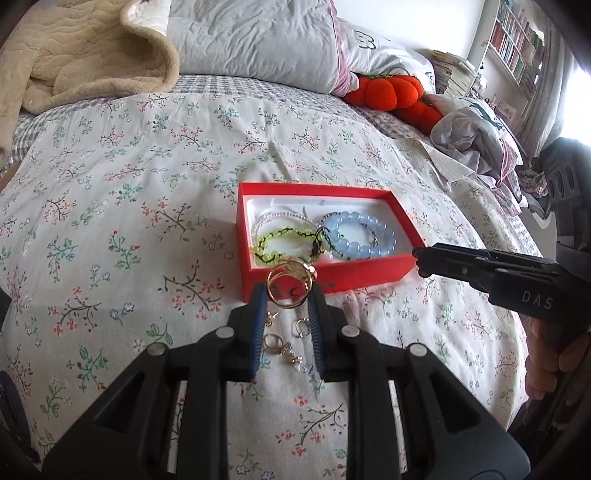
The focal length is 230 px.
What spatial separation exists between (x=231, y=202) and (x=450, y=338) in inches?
12.26

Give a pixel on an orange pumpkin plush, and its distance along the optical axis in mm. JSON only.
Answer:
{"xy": [392, 92], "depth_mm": 646}

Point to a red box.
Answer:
[259,277]

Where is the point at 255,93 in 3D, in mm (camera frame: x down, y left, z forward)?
(-317, 67, 444)

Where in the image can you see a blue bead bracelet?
[360,236]

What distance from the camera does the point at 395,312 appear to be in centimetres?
20.6

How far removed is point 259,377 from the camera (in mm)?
147

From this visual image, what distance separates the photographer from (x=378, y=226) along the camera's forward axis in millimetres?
225

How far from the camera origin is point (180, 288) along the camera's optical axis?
0.172 metres

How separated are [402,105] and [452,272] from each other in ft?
2.687

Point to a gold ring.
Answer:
(292, 286)

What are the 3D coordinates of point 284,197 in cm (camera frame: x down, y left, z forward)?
(-3.5, 0.1, 21.9)

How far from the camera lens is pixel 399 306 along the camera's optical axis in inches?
8.29

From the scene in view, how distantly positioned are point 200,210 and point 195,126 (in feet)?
0.704

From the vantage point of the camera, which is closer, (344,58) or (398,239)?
(398,239)

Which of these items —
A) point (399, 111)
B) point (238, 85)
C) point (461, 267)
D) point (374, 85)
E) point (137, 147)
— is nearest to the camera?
point (461, 267)

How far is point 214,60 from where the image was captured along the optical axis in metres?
0.492

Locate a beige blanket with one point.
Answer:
[74,59]

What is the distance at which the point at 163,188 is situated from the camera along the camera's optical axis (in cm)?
24.1

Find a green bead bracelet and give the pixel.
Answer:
(286, 246)

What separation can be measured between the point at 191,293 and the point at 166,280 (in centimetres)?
2.4

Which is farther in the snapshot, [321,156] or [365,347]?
[321,156]

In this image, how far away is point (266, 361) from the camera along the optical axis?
158 millimetres
